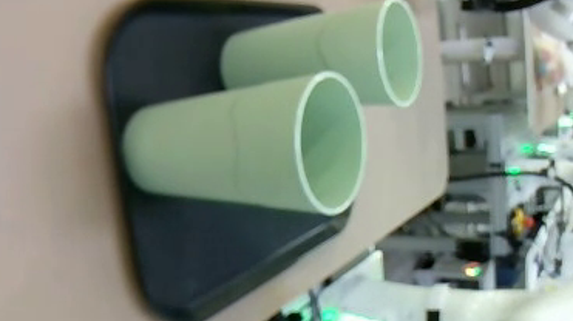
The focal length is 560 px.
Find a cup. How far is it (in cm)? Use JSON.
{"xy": [277, 145], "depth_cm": 30.8}
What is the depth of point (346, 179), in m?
0.369
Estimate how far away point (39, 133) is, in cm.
32.3
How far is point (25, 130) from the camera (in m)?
0.312
